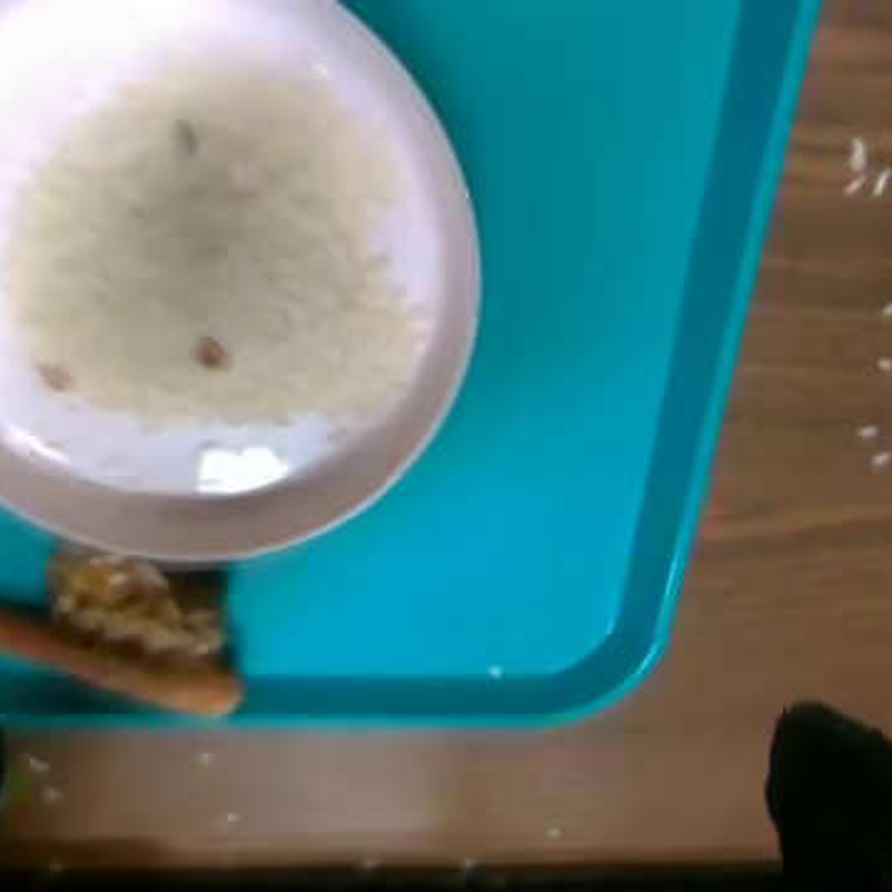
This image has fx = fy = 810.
**Question:** Would you mind estimating how wide the rice at (214, 308) is?
**Answer:** 0.110 m

**Question:** Estimate how far from the lens the rice at (214, 308) is.
**Answer:** 0.249 m

